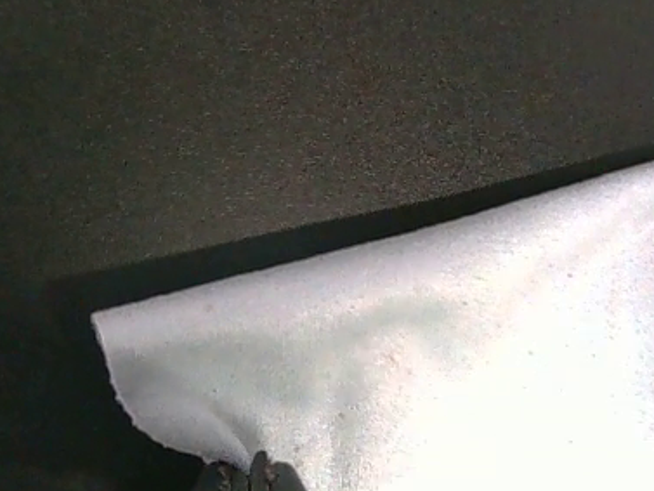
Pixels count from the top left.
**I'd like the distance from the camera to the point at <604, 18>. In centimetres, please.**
11.1

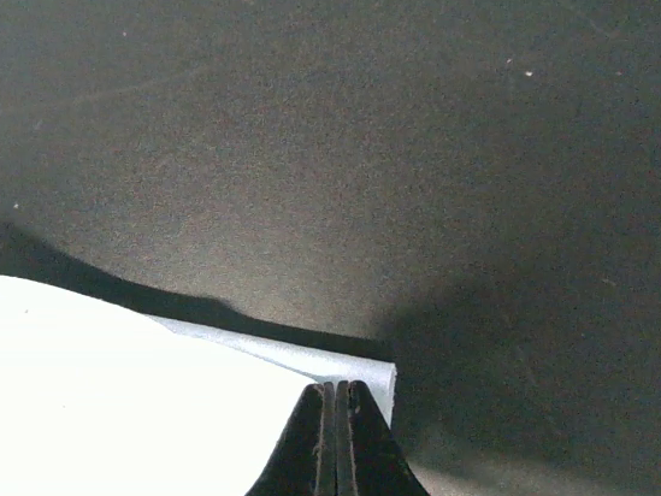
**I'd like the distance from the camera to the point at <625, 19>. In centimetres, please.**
9.0

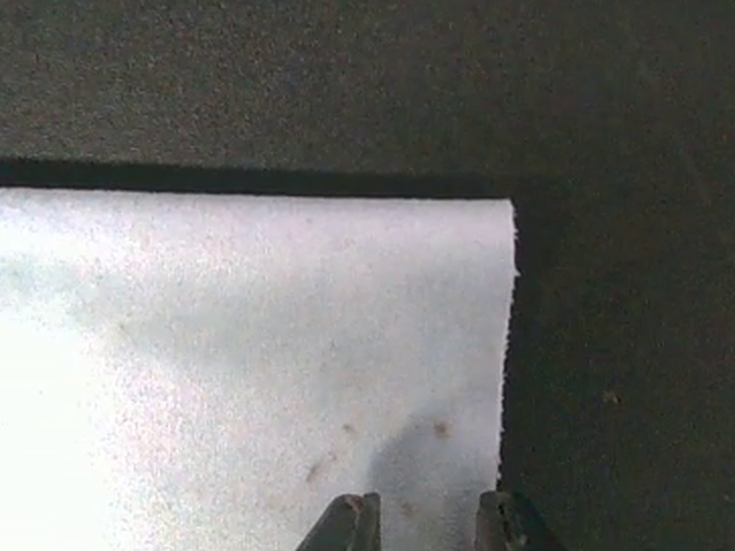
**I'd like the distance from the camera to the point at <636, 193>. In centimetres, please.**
9.4

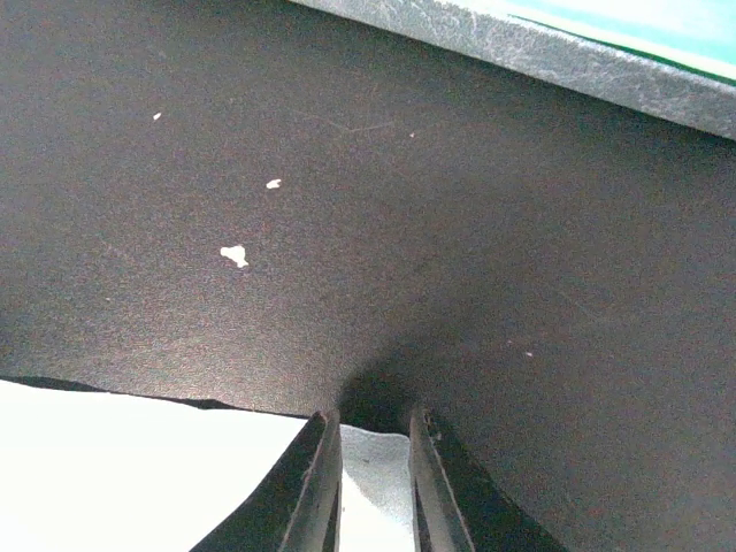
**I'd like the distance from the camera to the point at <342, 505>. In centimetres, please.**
9.8

